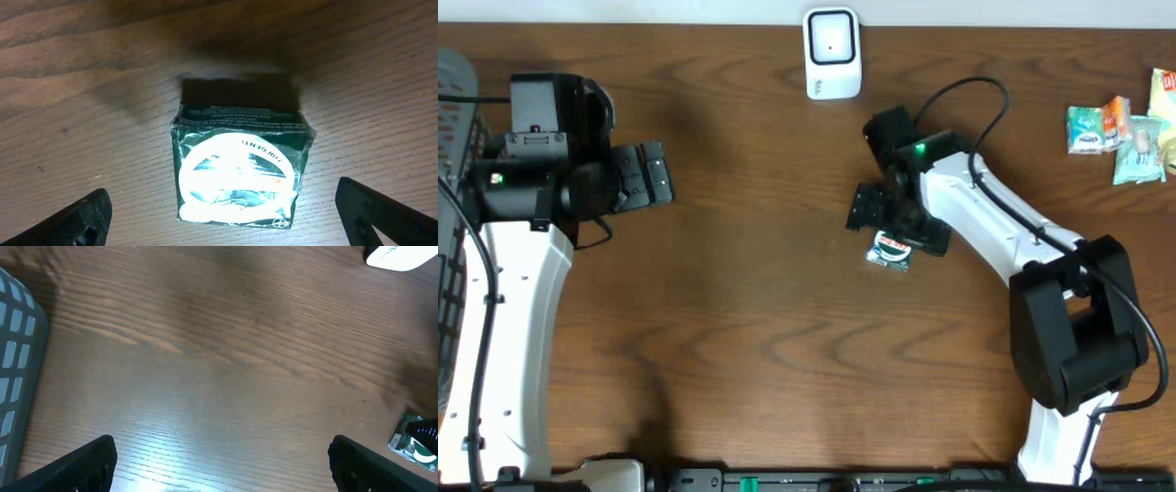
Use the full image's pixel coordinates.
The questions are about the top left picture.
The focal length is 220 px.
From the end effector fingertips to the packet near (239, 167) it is 2.0 centimeters.
